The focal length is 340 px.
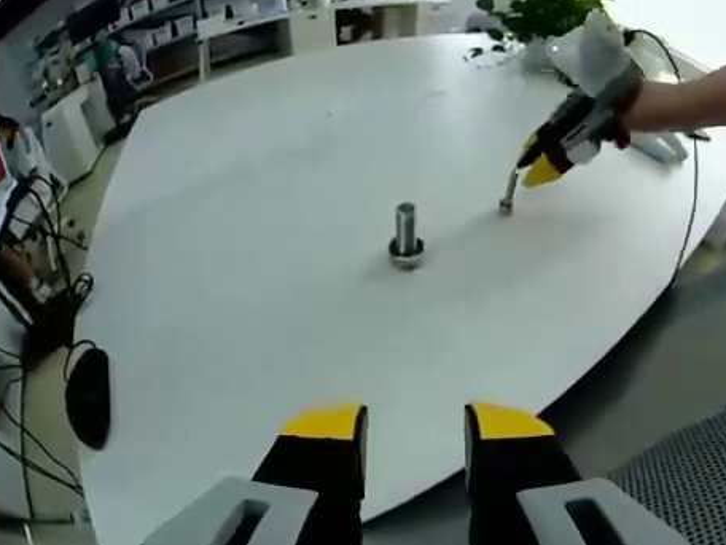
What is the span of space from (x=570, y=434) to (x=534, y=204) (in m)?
0.288

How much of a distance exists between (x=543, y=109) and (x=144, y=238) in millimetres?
786

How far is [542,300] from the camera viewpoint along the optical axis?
299 mm

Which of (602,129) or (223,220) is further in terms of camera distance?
(223,220)

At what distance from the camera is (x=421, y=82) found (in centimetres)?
69.3

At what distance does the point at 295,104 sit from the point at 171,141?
0.294 meters

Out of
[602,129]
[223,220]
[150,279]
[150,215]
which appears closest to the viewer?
[602,129]

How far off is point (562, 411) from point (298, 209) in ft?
1.209

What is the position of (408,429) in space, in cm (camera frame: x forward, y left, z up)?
(24.1, -3.2, -12.2)

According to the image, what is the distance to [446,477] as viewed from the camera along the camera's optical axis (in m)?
0.213

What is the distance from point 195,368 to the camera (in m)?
0.289

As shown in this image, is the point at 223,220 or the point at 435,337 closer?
the point at 435,337

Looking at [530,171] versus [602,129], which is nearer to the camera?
[602,129]

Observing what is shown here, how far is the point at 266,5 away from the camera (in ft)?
7.789

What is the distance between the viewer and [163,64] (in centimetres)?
363.9

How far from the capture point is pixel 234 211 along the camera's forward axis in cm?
43.1

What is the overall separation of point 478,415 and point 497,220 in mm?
325

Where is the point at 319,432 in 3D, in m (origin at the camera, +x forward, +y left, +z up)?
(0.091, 0.014, -0.047)

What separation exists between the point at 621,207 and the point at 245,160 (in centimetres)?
59.2

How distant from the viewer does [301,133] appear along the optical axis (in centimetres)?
55.6

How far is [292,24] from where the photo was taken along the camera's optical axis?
7.444 feet

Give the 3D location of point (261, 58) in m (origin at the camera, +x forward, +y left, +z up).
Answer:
(3.767, 1.474, 2.839)

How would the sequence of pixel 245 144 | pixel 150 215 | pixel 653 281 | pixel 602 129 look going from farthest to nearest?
1. pixel 245 144
2. pixel 150 215
3. pixel 653 281
4. pixel 602 129
